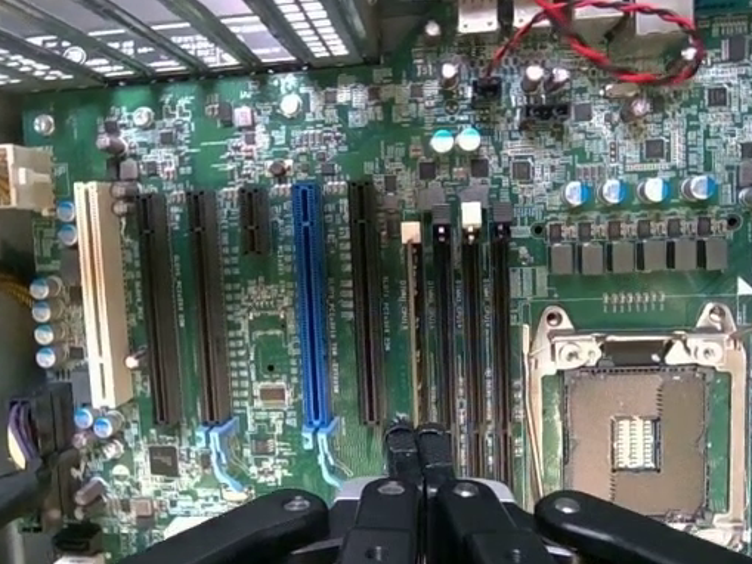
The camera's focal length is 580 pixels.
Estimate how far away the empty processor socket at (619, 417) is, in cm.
20.3
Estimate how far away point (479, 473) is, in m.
0.216
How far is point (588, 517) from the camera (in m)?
0.099
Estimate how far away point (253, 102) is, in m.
0.219
